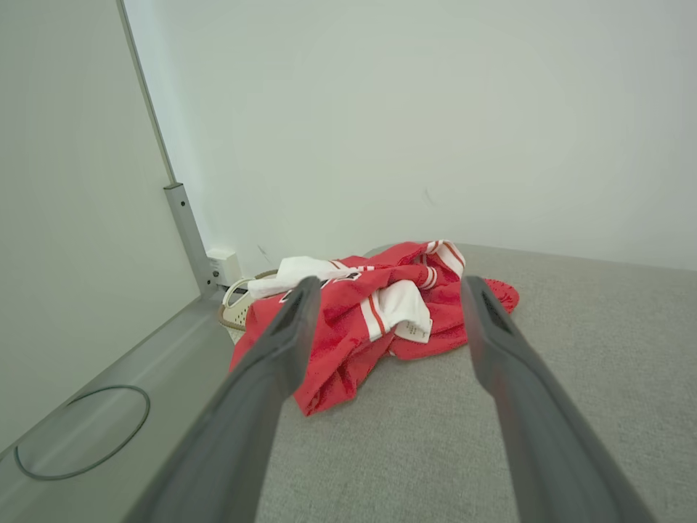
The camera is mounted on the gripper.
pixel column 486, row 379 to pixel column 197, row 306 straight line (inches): 43.4
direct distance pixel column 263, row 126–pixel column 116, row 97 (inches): 11.2
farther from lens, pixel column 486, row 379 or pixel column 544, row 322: pixel column 544, row 322
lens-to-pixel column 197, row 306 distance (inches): 42.3
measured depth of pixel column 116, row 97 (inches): 28.8
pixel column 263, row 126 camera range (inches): 30.6
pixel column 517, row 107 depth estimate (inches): 21.1
